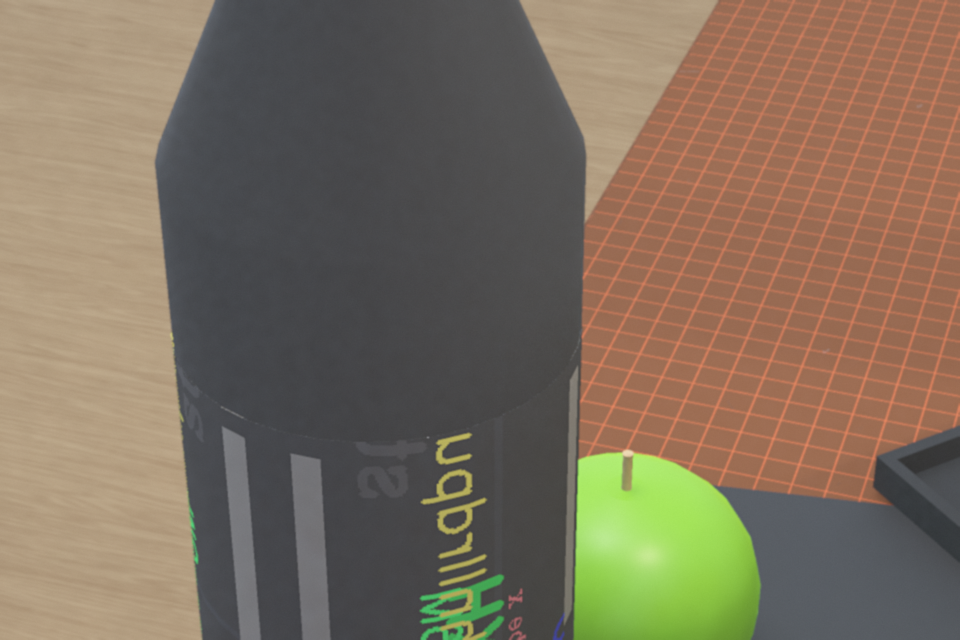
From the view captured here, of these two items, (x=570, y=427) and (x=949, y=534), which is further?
(x=949, y=534)

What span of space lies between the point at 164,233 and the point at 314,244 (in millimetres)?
39

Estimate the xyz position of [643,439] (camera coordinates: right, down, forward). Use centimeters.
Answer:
(4.7, 3.5, 62.1)

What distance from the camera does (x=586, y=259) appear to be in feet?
2.305

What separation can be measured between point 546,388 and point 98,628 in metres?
1.291

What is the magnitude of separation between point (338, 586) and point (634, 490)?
0.426ft

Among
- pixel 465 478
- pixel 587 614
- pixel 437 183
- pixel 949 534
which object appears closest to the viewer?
pixel 437 183

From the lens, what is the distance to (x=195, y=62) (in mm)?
364

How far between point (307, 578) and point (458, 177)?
0.084m

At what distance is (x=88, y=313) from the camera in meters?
1.975

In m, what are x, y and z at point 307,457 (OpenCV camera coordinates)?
(-0.030, 0.024, 0.371)

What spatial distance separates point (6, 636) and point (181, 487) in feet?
0.694

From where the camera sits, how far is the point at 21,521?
1723 millimetres

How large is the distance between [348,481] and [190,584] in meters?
1.313

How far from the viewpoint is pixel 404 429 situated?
0.366m

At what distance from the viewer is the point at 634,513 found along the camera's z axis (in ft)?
1.620

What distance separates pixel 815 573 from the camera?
56.8 centimetres

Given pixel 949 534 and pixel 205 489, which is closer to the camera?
pixel 205 489

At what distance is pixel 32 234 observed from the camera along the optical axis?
209.2cm

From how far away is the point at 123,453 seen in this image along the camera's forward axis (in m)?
1.798

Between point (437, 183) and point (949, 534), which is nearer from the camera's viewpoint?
point (437, 183)

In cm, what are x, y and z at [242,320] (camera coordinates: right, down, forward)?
(-4.0, 0.0, 36.1)

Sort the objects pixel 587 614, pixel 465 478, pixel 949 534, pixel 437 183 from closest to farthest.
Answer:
pixel 437 183
pixel 465 478
pixel 587 614
pixel 949 534
